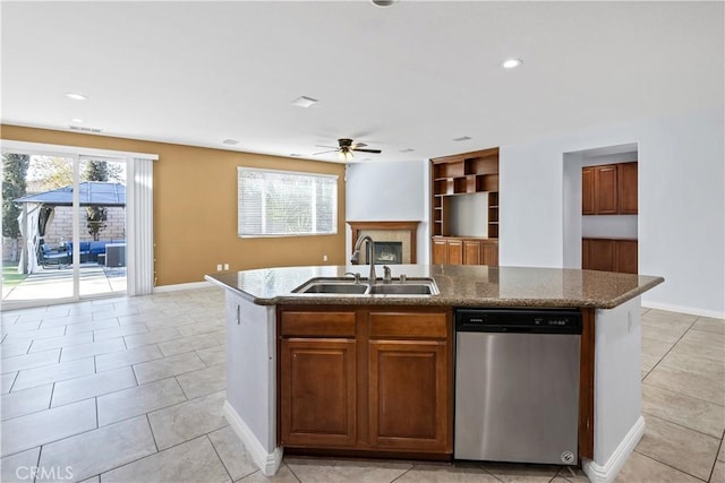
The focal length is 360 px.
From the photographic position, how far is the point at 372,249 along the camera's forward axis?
2.21m

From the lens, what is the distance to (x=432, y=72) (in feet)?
11.0

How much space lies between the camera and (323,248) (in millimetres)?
8367

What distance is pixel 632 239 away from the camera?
6.59 meters

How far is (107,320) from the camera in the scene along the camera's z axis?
4.55m

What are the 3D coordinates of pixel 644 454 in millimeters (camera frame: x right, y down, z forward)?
(1512, 1144, 1946)

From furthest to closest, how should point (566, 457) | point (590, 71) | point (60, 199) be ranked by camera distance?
point (60, 199) > point (590, 71) > point (566, 457)

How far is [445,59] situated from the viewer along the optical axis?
3.05 meters

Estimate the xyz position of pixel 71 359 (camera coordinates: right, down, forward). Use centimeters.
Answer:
(-265, 107, 330)

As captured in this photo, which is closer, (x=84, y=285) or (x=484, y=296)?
(x=484, y=296)

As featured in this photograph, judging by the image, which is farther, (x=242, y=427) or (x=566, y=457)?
(x=242, y=427)

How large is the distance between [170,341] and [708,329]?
5.86 metres

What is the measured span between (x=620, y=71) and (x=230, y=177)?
6120mm

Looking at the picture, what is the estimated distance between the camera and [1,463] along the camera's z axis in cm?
187

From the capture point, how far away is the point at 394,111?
454 centimetres

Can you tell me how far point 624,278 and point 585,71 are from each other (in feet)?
6.91

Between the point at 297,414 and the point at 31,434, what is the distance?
1.64 m

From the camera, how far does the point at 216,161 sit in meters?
6.78

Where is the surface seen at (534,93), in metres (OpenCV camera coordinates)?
(1.83, -1.58, 3.86)

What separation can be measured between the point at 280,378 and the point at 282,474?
463 mm

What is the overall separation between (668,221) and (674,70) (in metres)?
2.33

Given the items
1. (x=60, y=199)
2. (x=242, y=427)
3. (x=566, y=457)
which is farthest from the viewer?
(x=60, y=199)

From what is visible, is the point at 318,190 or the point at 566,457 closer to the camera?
the point at 566,457
